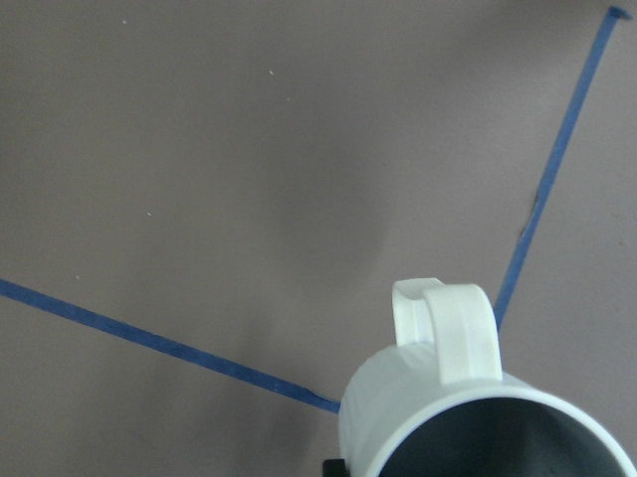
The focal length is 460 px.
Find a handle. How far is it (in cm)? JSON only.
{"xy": [450, 317], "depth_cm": 17.3}
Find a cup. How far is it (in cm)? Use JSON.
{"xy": [432, 407], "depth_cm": 16.4}
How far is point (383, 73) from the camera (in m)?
0.32
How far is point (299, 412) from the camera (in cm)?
32.4
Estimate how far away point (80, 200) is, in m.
0.30
